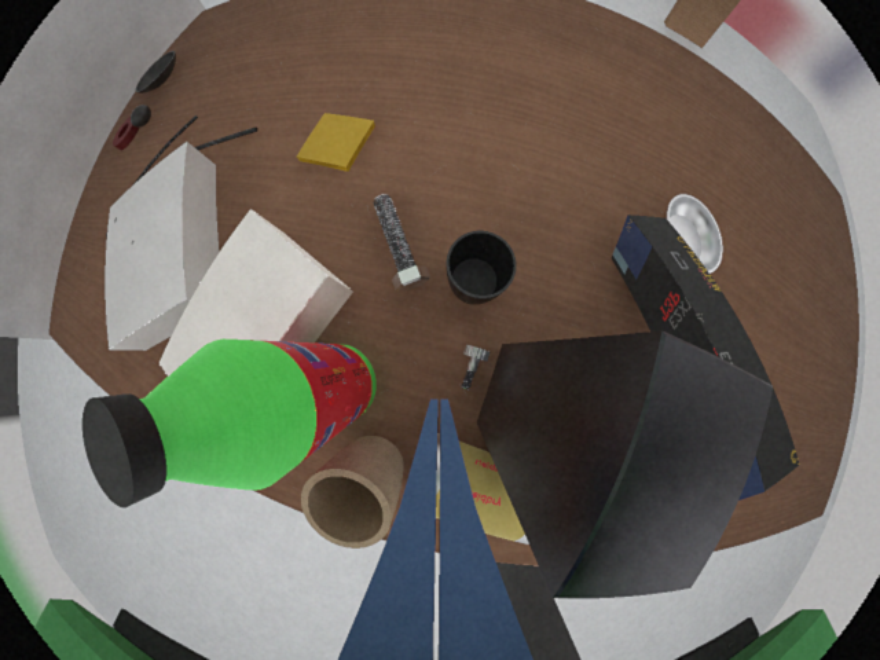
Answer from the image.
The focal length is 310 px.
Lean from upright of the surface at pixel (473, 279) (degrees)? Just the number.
90
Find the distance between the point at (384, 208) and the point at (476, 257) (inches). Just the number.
3.3
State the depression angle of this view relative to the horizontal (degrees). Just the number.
87
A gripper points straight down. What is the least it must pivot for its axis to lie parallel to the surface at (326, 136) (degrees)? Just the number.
90
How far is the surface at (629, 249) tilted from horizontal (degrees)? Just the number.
90
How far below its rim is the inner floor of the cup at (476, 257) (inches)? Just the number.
2.0
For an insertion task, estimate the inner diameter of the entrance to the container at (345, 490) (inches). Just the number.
1.9
